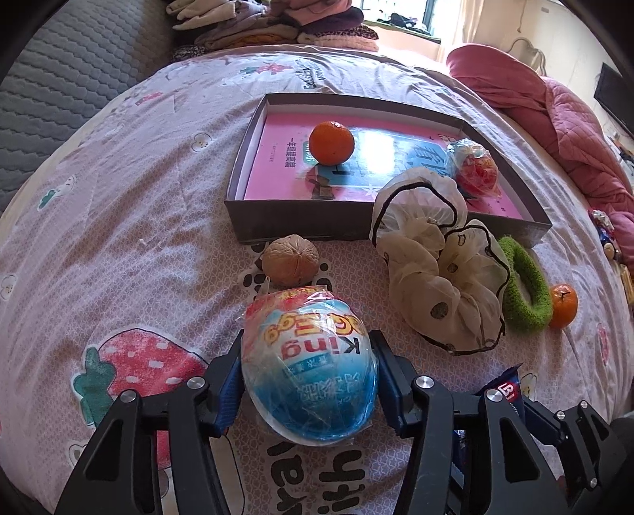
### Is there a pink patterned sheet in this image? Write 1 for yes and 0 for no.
1

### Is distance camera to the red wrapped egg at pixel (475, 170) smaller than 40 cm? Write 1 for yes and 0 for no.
1

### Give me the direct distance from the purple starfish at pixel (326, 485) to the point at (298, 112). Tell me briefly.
No purple starfish in view, so I can't say.

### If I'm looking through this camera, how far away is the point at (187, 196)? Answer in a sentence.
The estimated depth of the point at (187, 196) from the camera is 18.2 cm.

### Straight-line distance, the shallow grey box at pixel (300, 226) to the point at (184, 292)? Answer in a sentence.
Measured point to point, the shallow grey box at pixel (300, 226) and the point at (184, 292) are 8.5 cm apart.

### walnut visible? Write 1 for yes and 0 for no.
1

